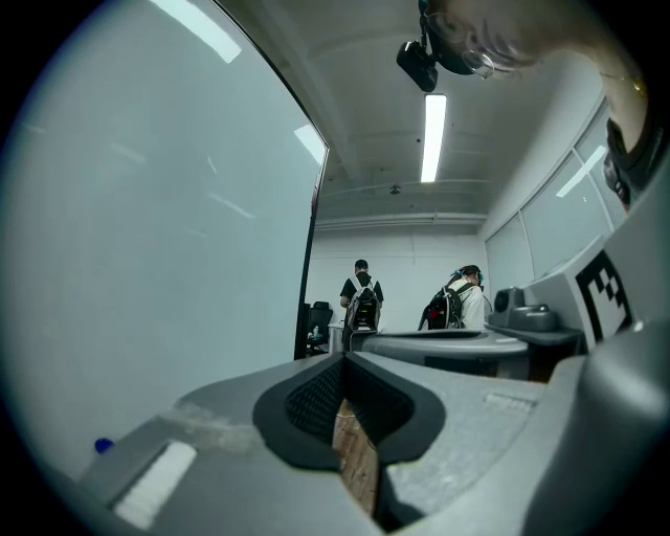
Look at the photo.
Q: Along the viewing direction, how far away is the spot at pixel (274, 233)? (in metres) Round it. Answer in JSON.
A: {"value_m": 0.37}
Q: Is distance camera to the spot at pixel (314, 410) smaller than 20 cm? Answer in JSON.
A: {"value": true}
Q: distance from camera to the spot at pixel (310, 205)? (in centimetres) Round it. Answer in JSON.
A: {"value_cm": 49}
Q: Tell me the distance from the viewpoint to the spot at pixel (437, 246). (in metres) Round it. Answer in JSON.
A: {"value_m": 3.04}
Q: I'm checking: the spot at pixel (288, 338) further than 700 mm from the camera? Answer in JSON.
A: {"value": false}
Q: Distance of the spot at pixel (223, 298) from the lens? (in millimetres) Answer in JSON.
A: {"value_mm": 255}
